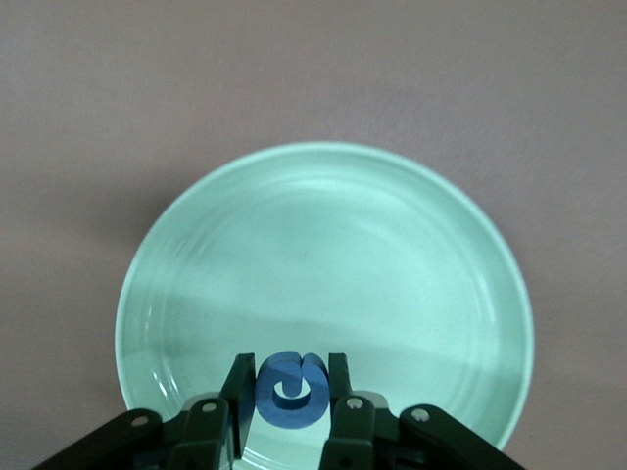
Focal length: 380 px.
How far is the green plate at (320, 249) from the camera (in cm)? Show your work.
Real size ≈ 18.3 cm
Edges: (130, 270), (528, 304)
Apparent size = √((528 - 130)² + (304 - 270)²) = 399 px
Distance from the camera = focal length · real size / apparent size = 380 · 18.3 / 399 = 17.4 cm
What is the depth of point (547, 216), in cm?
19.0
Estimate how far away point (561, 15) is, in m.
0.178
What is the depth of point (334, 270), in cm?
19.3
